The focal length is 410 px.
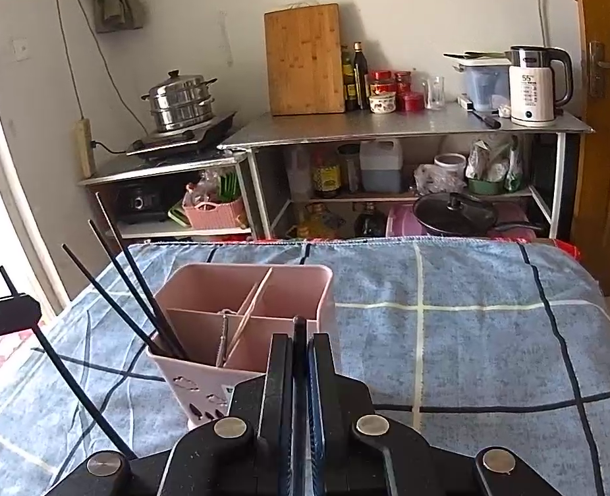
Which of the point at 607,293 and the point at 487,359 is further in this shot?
the point at 607,293

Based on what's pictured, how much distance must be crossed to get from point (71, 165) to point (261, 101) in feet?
2.744

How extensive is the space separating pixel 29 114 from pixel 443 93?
4.985ft

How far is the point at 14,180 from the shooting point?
1.171m

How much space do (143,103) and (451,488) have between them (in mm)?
2003

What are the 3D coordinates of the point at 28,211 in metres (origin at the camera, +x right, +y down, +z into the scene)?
(-1.008, -0.134, 1.230)

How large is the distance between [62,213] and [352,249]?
1273 mm

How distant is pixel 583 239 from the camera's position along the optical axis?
4.115 feet

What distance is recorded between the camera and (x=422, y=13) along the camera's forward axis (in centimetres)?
132.4

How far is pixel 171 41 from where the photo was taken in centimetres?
157.9

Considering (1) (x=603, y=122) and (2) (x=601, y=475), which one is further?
(1) (x=603, y=122)

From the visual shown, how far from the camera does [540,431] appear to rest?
0.289 metres

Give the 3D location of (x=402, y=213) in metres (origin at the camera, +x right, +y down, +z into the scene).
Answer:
(0.372, -0.130, 1.520)

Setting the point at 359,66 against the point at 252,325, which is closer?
the point at 252,325

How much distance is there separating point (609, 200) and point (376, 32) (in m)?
1.085

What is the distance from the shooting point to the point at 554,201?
3.706 feet

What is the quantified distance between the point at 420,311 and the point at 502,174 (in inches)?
46.49

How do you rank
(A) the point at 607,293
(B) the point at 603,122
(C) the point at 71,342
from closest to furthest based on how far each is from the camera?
(C) the point at 71,342, (B) the point at 603,122, (A) the point at 607,293

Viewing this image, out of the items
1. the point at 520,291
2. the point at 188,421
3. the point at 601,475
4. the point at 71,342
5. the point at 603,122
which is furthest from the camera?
the point at 603,122

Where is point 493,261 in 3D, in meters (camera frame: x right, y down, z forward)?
(0.264, 0.019, 0.524)

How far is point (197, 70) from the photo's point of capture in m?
1.634

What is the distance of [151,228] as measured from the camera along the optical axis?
154.7 cm

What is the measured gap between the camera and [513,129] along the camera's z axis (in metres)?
1.018
